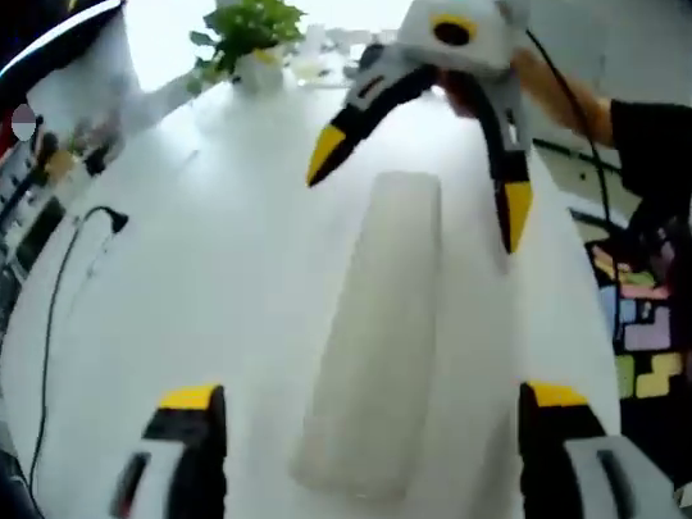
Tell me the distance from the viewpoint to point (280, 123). About 43.1 cm.
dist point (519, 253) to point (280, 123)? About 43.2 cm.
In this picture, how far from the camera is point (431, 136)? About 33.2 cm.
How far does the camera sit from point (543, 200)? About 22.8 cm.
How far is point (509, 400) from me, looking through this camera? About 12.0 cm.
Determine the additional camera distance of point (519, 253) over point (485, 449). About 8.3 cm.
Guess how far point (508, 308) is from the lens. About 16.0 cm.
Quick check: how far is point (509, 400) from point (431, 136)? About 33.4 cm.
